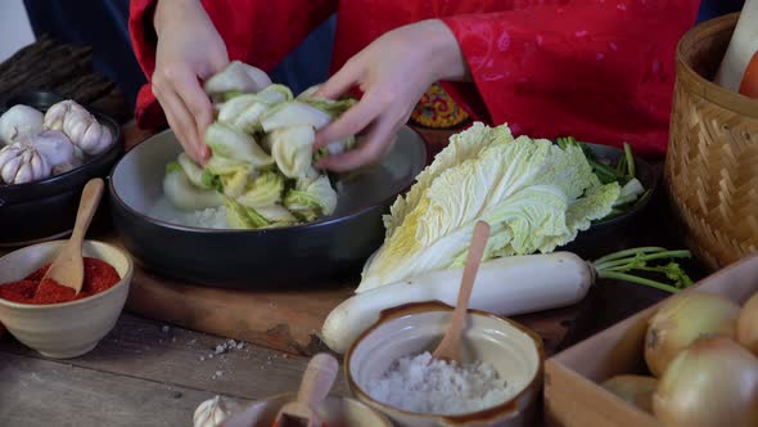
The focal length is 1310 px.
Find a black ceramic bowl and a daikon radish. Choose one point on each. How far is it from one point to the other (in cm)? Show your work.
Black ceramic bowl: at (257, 246), depth ≈ 125.1 cm
Daikon radish: at (501, 287), depth ≈ 120.5 cm
Gap across the image ≈ 23.1 cm
Depth gap = 125.1 - 120.5 = 4.6 cm
Distance = √(gap across the image² + depth gap²) = √(23.1² + 4.6²) = 23.6 cm
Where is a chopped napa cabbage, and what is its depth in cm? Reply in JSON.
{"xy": [492, 196], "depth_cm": 127.5}
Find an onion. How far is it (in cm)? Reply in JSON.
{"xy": [686, 326], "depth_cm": 99.5}
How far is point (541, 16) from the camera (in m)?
1.411
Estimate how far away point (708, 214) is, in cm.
122.0
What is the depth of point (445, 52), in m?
1.374
